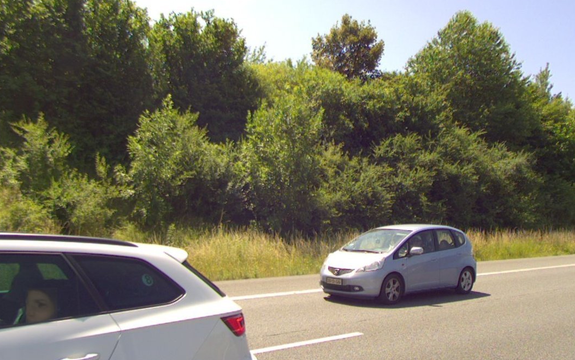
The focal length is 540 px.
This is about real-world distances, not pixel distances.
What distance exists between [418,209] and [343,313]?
16943mm

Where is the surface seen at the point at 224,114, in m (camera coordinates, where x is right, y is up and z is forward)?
(-2.97, 2.96, 26.02)

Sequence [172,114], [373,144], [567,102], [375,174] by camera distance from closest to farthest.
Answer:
[172,114] < [375,174] < [373,144] < [567,102]

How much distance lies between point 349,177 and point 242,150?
188 inches

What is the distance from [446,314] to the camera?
28.9 ft

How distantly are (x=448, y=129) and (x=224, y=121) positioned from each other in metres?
12.1

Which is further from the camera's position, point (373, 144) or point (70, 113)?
point (373, 144)

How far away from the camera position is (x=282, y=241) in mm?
18130

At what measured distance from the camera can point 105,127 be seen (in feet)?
75.1

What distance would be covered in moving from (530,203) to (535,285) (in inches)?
742

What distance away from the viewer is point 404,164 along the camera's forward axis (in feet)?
86.4

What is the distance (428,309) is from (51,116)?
17.7 metres

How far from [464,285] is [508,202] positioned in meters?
20.0

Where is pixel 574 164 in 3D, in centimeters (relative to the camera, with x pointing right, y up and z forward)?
(1937, 101, 3618)

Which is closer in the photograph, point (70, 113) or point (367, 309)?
point (367, 309)

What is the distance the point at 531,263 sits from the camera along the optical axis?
64.6ft

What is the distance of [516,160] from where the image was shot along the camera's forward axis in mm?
29913

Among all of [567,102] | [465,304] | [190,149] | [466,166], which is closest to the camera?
[465,304]

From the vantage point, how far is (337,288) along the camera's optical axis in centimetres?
1041

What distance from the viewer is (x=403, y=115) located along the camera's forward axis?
29.3 meters

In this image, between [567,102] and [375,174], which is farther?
[567,102]

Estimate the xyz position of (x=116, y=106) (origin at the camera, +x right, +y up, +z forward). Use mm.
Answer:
(-7276, 2978, 23654)

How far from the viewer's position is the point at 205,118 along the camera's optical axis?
2829cm
